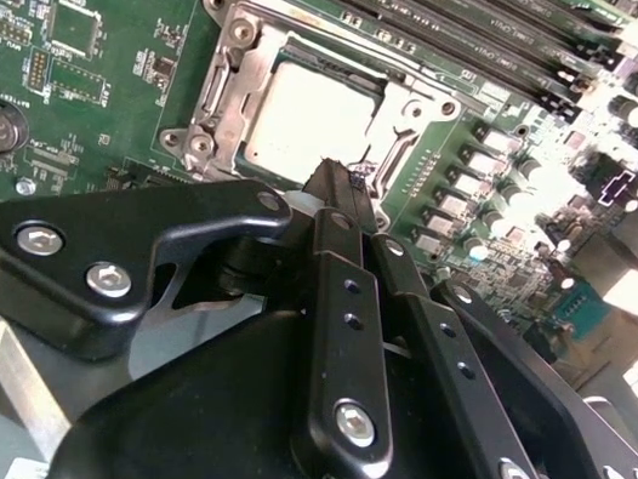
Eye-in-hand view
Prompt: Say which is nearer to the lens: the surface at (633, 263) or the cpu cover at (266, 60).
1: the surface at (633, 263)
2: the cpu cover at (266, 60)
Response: 2

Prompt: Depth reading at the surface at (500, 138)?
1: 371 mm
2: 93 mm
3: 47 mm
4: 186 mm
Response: 4

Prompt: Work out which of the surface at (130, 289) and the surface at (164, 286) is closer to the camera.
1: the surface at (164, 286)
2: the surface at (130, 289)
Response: 2

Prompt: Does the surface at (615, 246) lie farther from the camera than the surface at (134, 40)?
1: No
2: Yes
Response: 2

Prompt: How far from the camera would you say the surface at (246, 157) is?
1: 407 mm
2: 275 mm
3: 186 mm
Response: 3

